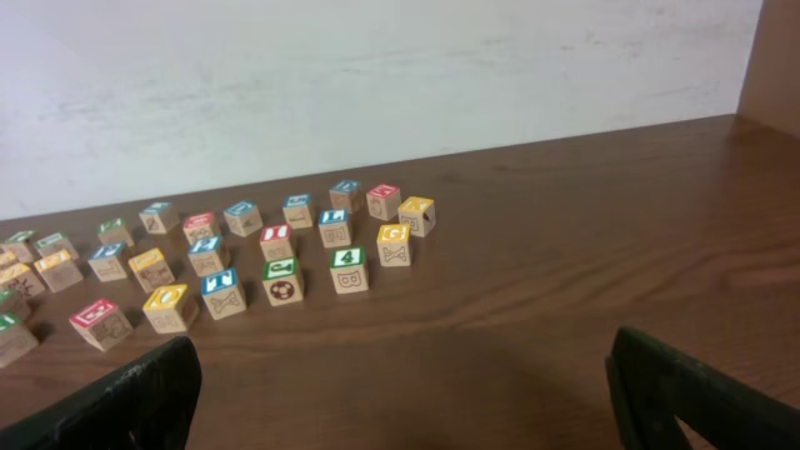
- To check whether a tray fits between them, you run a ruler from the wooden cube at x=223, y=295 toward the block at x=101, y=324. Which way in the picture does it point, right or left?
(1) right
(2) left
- (2) left
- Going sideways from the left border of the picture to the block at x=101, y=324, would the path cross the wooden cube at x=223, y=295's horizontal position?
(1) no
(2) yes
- (1) no
